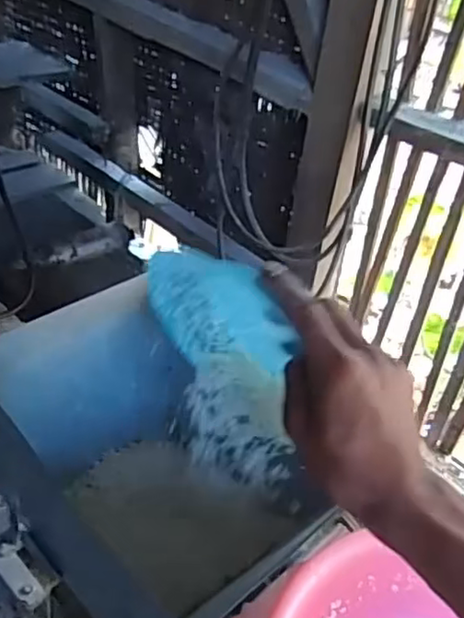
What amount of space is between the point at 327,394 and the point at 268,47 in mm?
974

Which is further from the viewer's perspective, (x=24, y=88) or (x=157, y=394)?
(x=24, y=88)

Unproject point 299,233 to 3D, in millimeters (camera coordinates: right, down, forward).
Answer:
(125, -137, 1233)

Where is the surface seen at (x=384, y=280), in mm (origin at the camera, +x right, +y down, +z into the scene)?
(290, -48, 1251)

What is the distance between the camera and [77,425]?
1.819 ft

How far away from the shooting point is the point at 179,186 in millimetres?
1537

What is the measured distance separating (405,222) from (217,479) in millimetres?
791

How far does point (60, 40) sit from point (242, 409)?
4.842 ft

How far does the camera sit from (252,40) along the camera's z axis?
110.6 centimetres

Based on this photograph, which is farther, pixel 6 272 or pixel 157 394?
pixel 6 272

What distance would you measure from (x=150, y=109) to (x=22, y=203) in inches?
18.76

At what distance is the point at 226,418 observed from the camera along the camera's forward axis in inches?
19.28

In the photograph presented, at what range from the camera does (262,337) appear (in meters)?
0.470

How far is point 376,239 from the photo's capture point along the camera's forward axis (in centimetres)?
122.8

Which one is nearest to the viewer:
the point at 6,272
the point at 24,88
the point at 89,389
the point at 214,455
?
the point at 214,455

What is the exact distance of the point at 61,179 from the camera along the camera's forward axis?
1.863 m

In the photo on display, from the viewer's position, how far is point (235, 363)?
0.490 meters

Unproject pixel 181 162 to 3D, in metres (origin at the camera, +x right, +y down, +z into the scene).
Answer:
(-0.119, -0.330, 1.504)

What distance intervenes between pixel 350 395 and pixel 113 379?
28.6cm

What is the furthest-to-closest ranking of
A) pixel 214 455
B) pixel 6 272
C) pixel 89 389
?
pixel 6 272 > pixel 89 389 > pixel 214 455

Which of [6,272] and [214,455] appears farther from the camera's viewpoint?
[6,272]

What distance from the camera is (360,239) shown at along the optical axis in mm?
1247

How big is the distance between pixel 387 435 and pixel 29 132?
1.920m
